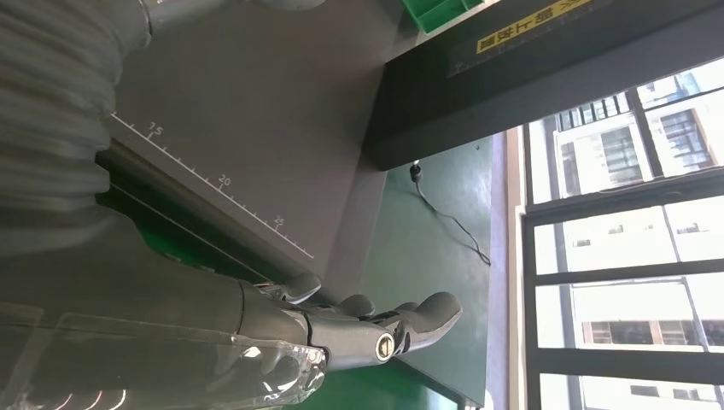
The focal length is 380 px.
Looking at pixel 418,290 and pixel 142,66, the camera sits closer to pixel 142,66.
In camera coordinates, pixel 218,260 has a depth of 0.271 metres.
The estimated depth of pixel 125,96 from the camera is 0.207 metres.
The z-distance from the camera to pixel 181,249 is 0.261 metres.
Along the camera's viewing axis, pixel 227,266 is 0.276 metres out.
